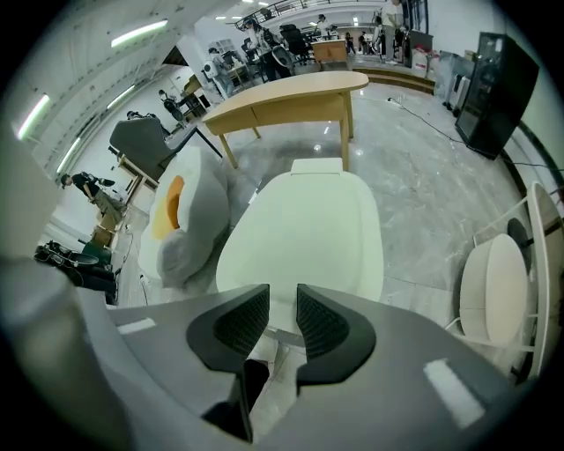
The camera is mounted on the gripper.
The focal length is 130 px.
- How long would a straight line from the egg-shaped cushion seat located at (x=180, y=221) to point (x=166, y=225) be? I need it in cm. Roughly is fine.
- 38 centimeters
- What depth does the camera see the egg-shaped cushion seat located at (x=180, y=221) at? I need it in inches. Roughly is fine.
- 17 inches
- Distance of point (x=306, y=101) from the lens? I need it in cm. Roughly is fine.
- 40 centimeters
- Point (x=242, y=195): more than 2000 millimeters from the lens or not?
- no
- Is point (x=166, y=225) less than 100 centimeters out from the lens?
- yes
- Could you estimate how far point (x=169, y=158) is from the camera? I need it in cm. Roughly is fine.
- 75 centimeters
